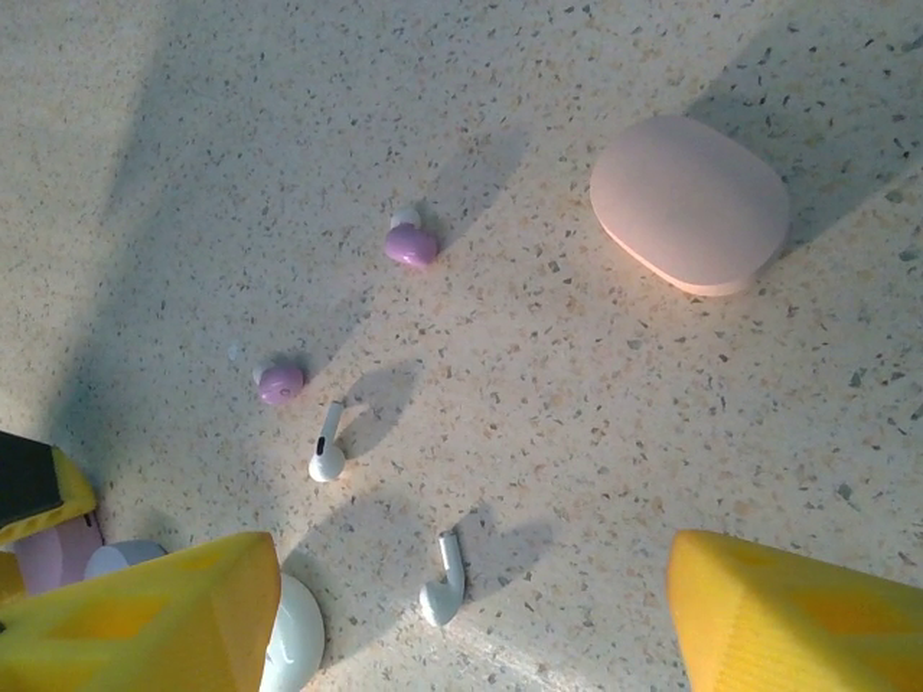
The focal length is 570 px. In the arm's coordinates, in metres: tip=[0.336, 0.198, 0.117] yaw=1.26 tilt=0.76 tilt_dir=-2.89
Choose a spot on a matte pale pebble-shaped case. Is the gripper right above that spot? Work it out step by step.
Matte pale pebble-shaped case: at (690, 202)
Where the gripper would land: (616, 502)
Error right in the picture ≈ 0.032 m
Error up in the picture ≈ 0.086 m
Picture right, in the arm's axes = (cos(yaw), sin(yaw)) = (cos(1.26), sin(1.26)) = (0.306, 0.952)
Picture up, in the arm's axes = (-sin(yaw), cos(yaw)) = (-0.952, 0.306)
Move = error right × picture right + error up × picture up = 0.032 × (0.306, 0.952) + 0.086 × (-0.952, 0.306) = (-0.072, 0.057) m
Goal = tip + move = (0.336, 0.198) + (-0.072, 0.057) = (0.264, 0.255) m
Distance to move = √((-0.072)² + 0.057²) = 0.092 m
Lined up (within 0.02 m)? 0.092 ≥ 0.02, so no
